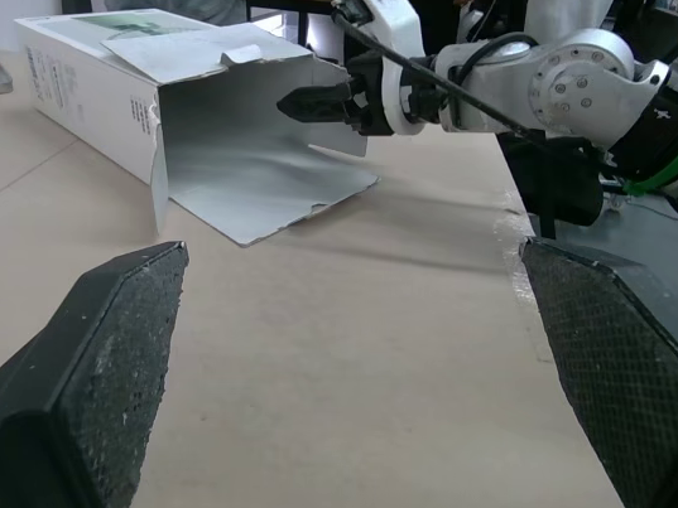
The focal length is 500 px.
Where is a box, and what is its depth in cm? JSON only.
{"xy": [220, 161], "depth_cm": 41.0}
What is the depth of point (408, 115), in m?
0.36
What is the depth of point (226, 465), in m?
0.19
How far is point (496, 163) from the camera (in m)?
0.46
